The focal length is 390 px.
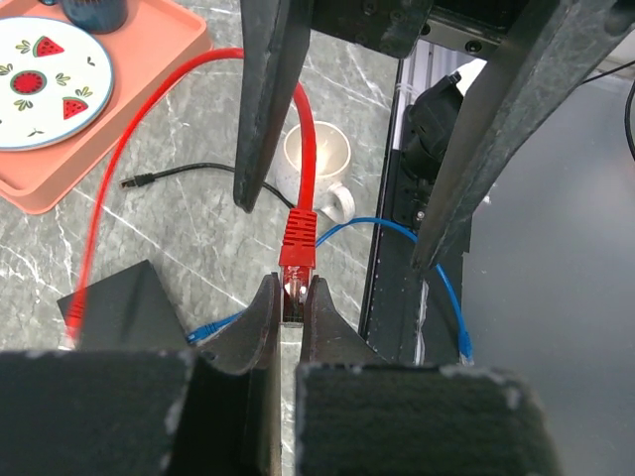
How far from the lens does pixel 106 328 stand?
0.404 meters

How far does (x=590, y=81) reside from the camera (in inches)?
26.59

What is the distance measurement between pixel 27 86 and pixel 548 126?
2.476 feet

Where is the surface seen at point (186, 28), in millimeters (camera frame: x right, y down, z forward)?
(-192, -313, 567)

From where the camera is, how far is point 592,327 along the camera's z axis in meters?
0.512

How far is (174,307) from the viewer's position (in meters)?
0.446

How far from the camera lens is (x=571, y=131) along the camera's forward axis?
62.8cm

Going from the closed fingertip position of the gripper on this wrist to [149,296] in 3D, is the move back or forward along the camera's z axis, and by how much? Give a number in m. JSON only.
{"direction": "forward", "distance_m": 0.273}

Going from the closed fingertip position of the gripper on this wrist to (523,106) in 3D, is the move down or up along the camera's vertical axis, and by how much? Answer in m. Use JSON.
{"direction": "up", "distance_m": 0.051}

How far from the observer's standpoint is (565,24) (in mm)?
86

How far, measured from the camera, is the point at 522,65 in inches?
3.65

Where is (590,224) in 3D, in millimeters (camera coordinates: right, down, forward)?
(407, -24, 569)

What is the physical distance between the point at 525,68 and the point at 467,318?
445 mm

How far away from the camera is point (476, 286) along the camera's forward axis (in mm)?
507

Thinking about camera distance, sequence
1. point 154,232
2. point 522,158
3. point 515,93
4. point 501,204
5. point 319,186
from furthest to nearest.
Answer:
point 522,158 → point 501,204 → point 154,232 → point 319,186 → point 515,93

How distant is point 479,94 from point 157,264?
0.423m

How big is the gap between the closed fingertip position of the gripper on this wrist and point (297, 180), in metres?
0.306

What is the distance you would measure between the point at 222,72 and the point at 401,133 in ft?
0.913

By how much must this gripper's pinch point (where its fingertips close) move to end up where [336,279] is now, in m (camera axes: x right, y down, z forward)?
(0.032, 0.031, 0.337)

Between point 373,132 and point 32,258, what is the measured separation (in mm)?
467

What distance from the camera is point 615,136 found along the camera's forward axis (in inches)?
25.17

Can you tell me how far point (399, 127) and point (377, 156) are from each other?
61 mm

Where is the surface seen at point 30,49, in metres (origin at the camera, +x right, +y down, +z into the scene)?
(-0.375, -0.251, 0.505)

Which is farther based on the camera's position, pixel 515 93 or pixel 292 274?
pixel 292 274

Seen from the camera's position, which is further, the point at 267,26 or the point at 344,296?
the point at 344,296

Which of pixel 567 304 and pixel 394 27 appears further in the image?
pixel 567 304

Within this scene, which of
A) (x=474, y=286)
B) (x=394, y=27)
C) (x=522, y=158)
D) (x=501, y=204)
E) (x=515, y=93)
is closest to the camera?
(x=515, y=93)
